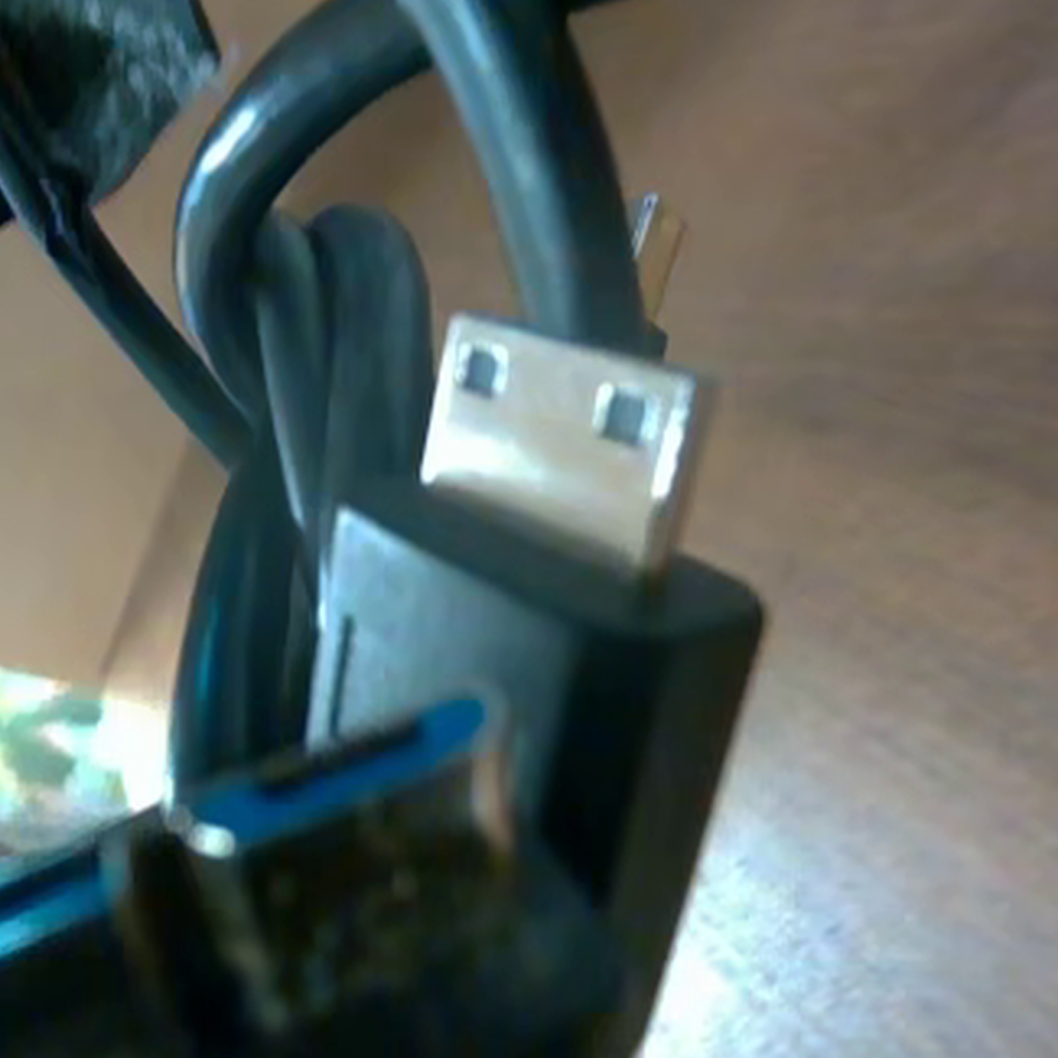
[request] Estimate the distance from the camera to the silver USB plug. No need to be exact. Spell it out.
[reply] Nine centimetres
